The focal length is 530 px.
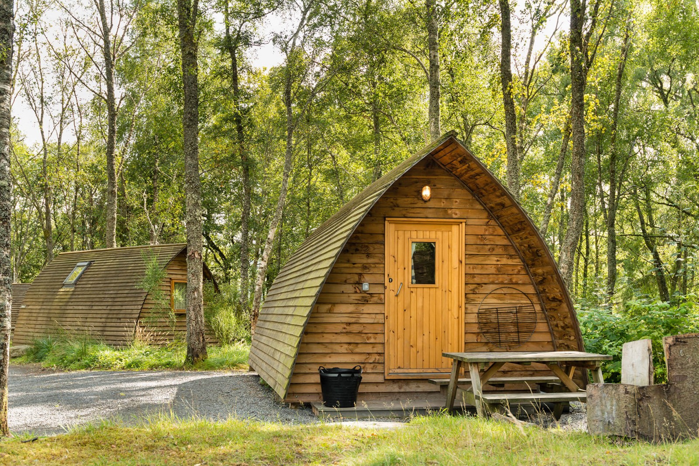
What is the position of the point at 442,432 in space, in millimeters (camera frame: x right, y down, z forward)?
(802, 1721, 4590)

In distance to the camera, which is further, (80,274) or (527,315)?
(80,274)

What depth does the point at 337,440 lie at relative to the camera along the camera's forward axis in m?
4.62

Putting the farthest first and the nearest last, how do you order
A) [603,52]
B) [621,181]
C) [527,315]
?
[621,181] > [603,52] > [527,315]

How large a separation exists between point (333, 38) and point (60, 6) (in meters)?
12.0

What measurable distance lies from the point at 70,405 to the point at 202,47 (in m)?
15.7

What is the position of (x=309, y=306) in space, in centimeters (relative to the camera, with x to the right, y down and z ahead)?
(-50, 90, 651)

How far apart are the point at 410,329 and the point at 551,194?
10.6 meters

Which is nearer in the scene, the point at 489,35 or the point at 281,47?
the point at 489,35

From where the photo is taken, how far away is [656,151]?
22.6m

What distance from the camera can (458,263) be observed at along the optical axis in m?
7.48

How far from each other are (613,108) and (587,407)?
1937 centimetres

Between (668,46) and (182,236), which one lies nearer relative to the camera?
(668,46)

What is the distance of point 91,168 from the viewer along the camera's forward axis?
28969 mm

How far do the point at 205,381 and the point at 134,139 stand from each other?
20.4m

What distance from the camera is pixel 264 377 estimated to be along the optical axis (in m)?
8.12

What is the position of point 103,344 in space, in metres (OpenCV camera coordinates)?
(-6.13, 2.78, 13.26)

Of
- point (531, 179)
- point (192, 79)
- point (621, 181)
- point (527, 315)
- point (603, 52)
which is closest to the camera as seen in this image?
point (527, 315)

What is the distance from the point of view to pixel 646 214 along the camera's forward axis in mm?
30359

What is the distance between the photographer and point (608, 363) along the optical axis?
303 inches

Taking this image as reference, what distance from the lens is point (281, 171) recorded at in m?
26.8

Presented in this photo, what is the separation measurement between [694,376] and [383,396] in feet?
12.4

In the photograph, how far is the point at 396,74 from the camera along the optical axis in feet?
62.3
